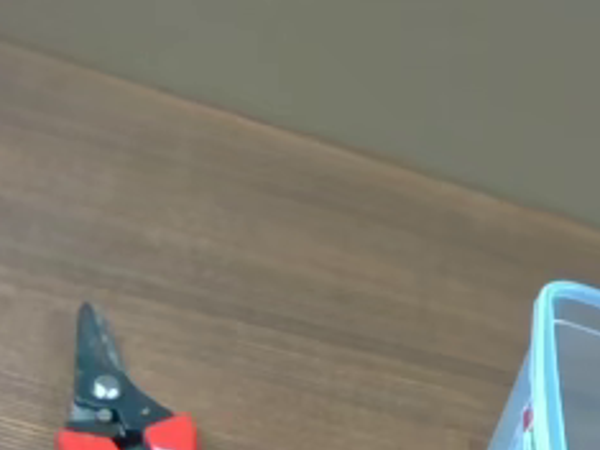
the spot at pixel (x=37, y=75) camera range	60cm
more remote of the spot at pixel (x=103, y=75) and the spot at pixel (x=126, y=405)	the spot at pixel (x=103, y=75)
closer to viewer the spot at pixel (x=62, y=425) vs the spot at pixel (x=386, y=216)	the spot at pixel (x=62, y=425)
sensor-to-spot at pixel (x=136, y=366) distance	37cm
